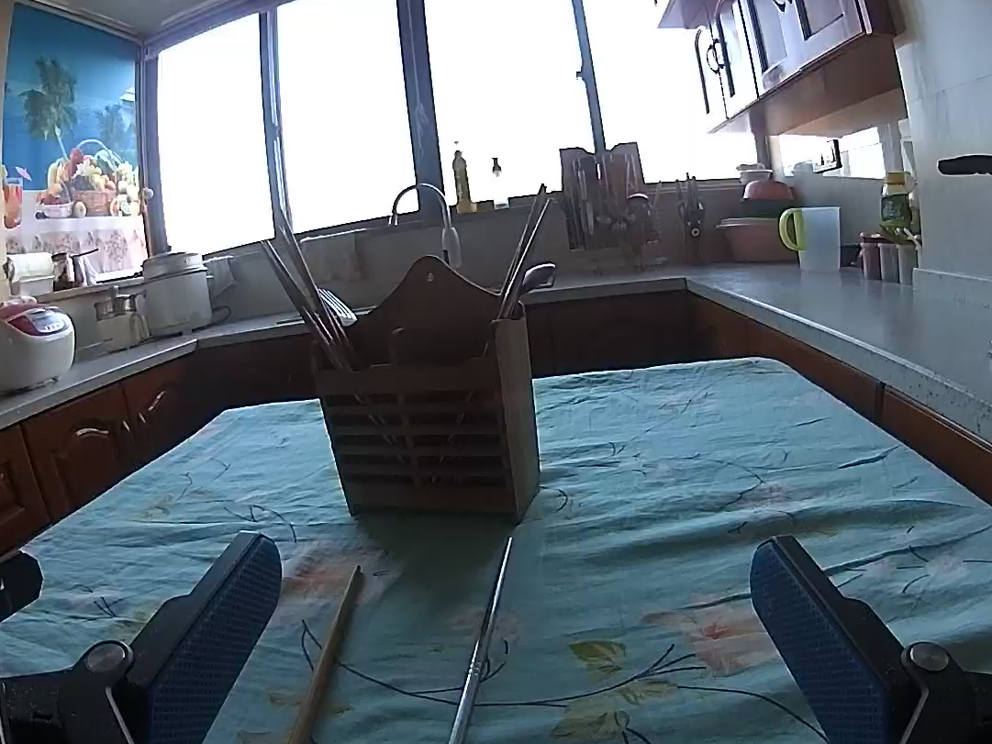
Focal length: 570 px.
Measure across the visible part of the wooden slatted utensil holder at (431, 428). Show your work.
Actual size ≈ 18.7 cm
Opposite edges: (413, 265), (435, 511)
Apparent size = √((435 − 413)² + (511 − 265)²) = 247 px
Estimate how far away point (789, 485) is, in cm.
36.3
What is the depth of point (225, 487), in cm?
48.9
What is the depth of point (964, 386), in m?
0.343
